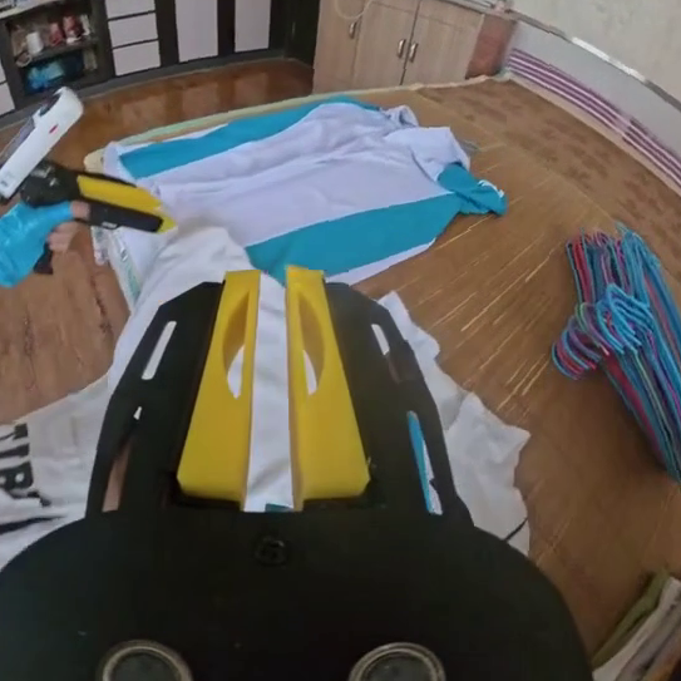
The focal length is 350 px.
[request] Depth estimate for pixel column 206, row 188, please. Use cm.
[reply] About 58.5 cm from the camera.
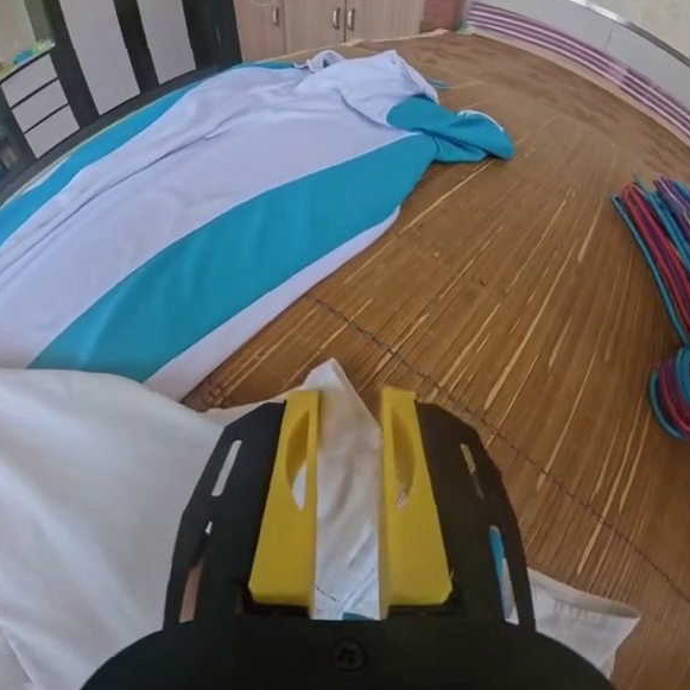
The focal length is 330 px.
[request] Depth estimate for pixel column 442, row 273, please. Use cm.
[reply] About 28.4 cm from the camera.
